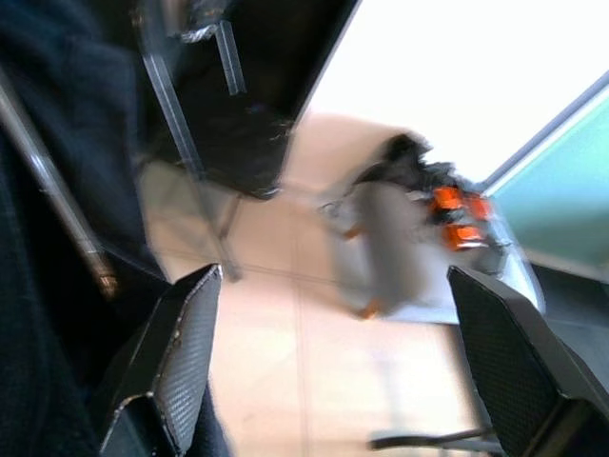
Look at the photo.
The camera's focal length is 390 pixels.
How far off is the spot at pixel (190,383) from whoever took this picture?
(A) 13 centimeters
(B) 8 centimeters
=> (B)
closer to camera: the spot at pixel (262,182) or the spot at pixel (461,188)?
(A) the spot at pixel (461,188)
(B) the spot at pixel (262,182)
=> (B)
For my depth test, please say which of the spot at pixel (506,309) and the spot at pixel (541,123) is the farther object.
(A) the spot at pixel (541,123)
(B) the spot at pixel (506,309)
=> (A)
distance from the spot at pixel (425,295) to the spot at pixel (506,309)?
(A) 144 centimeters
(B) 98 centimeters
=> (B)
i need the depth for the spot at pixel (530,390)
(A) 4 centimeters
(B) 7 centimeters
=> (B)
